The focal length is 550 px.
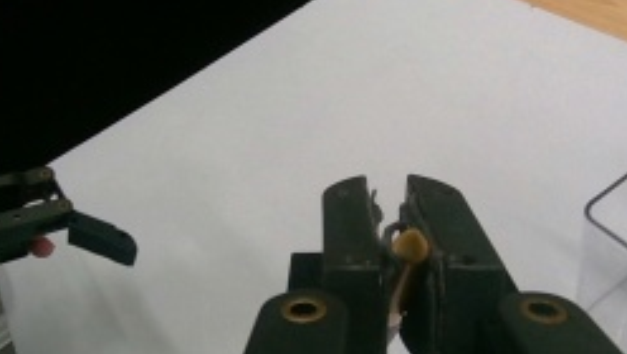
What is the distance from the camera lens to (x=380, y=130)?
0.433 metres

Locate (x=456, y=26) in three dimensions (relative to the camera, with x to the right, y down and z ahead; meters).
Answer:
(0.128, -0.134, 0.491)

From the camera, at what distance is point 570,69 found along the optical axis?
1.365 ft

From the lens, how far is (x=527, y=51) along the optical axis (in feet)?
1.452

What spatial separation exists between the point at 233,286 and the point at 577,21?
37.3 cm

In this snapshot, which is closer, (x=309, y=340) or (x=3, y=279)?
(x=309, y=340)

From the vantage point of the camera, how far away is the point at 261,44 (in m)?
0.563

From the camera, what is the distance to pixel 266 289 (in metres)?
0.364

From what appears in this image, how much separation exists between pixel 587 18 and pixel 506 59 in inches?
4.04

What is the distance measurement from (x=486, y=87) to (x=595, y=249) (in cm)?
22.8

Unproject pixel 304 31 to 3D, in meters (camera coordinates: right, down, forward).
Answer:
(-0.008, -0.145, 0.556)

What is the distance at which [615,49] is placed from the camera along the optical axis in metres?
0.416

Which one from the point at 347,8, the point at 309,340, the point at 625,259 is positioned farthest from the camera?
the point at 347,8

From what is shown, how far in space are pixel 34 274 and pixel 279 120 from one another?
0.759 ft

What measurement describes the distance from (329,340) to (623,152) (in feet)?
1.161

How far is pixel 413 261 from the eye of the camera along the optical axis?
0.281 feet

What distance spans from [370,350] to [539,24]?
45.3cm

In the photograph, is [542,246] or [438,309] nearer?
[438,309]

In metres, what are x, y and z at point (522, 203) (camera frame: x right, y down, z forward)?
(0.135, 0.017, 0.350)

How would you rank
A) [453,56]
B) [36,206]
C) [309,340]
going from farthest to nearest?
[453,56] > [36,206] > [309,340]

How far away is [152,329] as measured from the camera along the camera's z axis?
0.370 metres

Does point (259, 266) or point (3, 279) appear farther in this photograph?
point (3, 279)

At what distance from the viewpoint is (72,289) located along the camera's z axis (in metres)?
0.415
